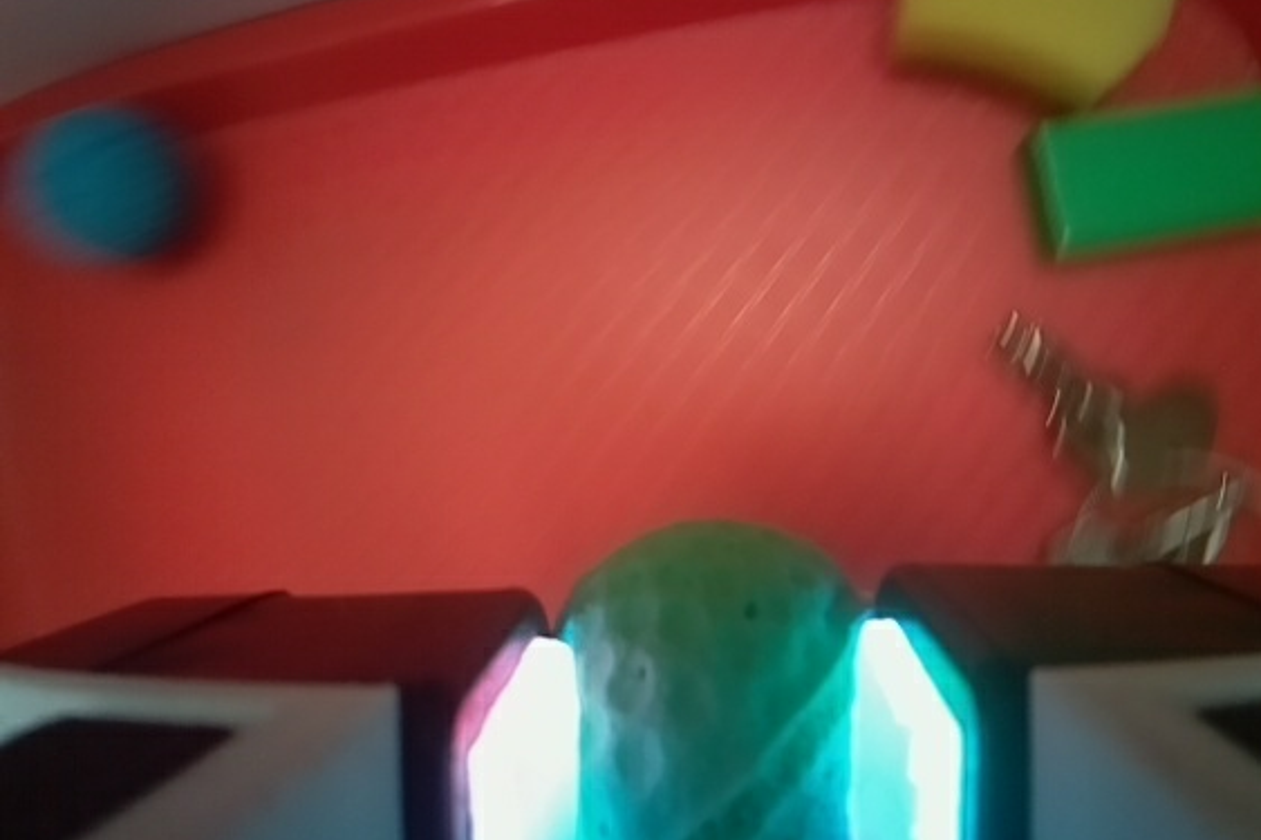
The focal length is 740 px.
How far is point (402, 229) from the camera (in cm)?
18.6
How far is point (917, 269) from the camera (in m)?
0.18
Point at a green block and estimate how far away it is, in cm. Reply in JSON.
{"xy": [1147, 175], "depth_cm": 15.9}
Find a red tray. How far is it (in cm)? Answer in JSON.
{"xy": [594, 247], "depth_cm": 18.3}
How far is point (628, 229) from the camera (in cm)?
18.3
